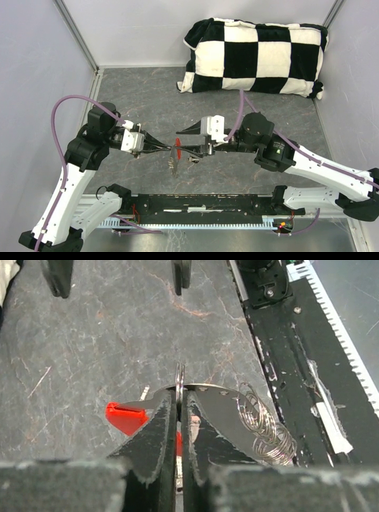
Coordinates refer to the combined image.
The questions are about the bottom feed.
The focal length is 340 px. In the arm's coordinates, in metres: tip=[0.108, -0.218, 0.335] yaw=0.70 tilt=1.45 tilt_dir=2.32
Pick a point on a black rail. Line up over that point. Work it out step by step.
Black rail: at (285, 347)
Spot straight below the gripper: (266, 505)
Gap right in the image ≈ 0.056 m
Gap up in the image ≈ 0.219 m
Image right, in the arm's axes = (cos(yaw), sin(yaw)) = (cos(0.70), sin(0.70)) = (0.765, 0.644)
Image up, in the arm's axes = (-sin(yaw), cos(yaw)) = (-0.644, 0.765)
Move = gap right × image right + gap up × image up = 0.056 × (0.765, 0.644) + 0.219 × (-0.644, 0.765) = (-0.098, 0.204) m
Target = tip + move = (0.108, -0.218) + (-0.098, 0.204) = (0.010, -0.014) m
Distance to move = √((-0.098)² + 0.204²) = 0.226 m
Lined up already (within 0.02 m)? 0.226 ≥ 0.02, so no
